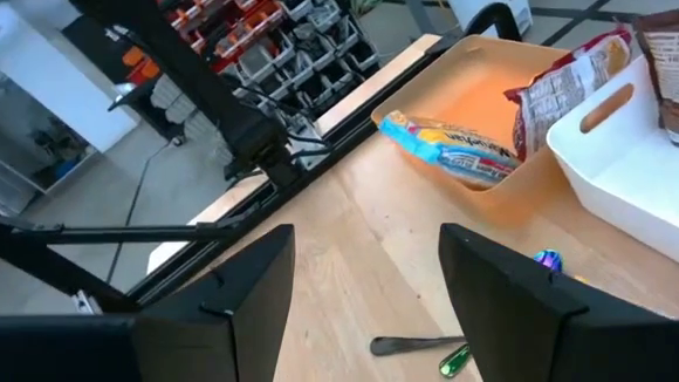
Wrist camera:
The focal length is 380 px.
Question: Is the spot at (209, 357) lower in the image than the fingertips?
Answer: Yes.

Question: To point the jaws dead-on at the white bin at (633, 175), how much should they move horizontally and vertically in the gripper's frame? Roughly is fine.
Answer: 26 centimetres right; 6 centimetres down.

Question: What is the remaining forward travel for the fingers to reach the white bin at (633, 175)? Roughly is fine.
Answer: 21 centimetres.

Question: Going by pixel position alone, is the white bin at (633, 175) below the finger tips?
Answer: No.

